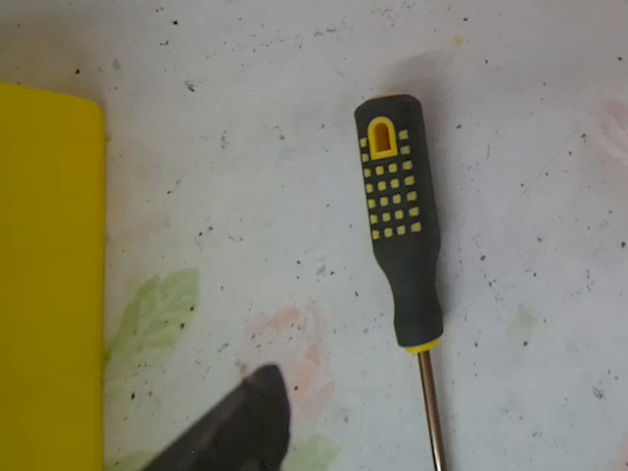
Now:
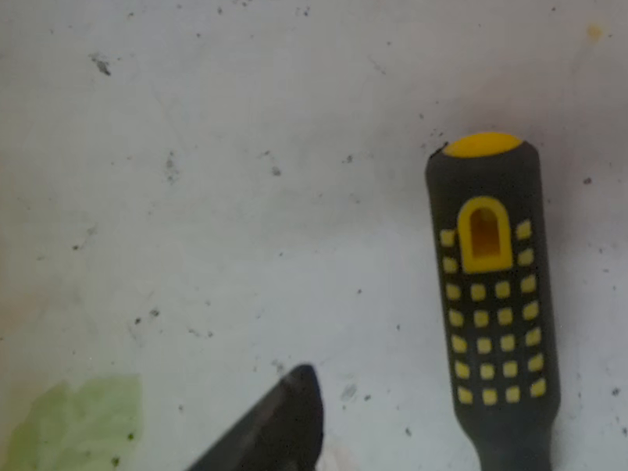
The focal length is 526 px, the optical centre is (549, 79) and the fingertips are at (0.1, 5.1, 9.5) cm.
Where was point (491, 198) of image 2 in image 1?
[385, 117]
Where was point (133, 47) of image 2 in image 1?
[207, 74]
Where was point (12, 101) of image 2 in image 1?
[141, 111]
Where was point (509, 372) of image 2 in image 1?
[398, 216]
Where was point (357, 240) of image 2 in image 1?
[326, 173]
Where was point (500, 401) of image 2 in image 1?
[394, 234]
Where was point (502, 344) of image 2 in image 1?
[394, 200]
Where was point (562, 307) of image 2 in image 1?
[445, 201]
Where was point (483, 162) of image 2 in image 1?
[382, 100]
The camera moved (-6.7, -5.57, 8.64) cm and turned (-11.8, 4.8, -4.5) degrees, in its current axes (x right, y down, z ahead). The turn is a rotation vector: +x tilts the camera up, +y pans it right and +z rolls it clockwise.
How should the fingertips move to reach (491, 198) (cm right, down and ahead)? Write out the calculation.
In image 1: (385, 117)
Lens distortion: small
With the camera's turn undone = (385, 117) rotated by (11.8, -4.8, 4.5) degrees = (335, -8)
Parallax in y = -8 - 198 = -206 px
Pixels from centre = -8 - 79 = -87 px
Depth = (focal length * move down - pixels from centre * move ahead) / parallax = (526 * (-5.57) - (-87) * 8.64) / (-206) = (-2929.82 - (-751.68)) / (-206) = -2178.14 / (-206) = 10.6 cm
Right of the camera ~ -1.2 cm
Down from the camera ~ 2.2 cm
Offset = (right, down, depth) - fingertips = (-1.2, 2.2, 10.6) - (0.1, 5.1, 9.5) = (-1.3, -2.9, 1.1) cm
Would the fingertips close on that exact spot? no
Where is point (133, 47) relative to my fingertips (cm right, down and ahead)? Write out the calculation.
In image 1: (207, 74)
Lens distortion: small
With the camera's turn undone = (207, 74) rotated by (11.8, -4.8, 4.5) degrees = (135, -72)
Parallax in y = -72 - 47 = -119 px
Pixels from centre = -72 - 79 = -151 px
Depth = (focal length * move down - pixels from centre * move ahead) / parallax = (526 * (-5.57) - (-151) * 8.64) / (-119) = (-2929.82 - (-1304.64)) / (-119) = -1625.18 / (-119) = 13.7 cm
Right of the camera = (x - centre x) * depth / focal length = (133 - 549) * 13.7 / 526 = -10.8 cm
Down from the camera = (y - centre y) * depth / focal length = (47 - 79) * 13.7 / 526 = -0.8 cm
Offset = (right, down, depth) - fingertips = (-10.8, -0.8, 13.7) - (0.1, 5.1, 9.5) = (-10.9, -5.9, 4.2) cm
Would the fingertips close on that exact spot? no
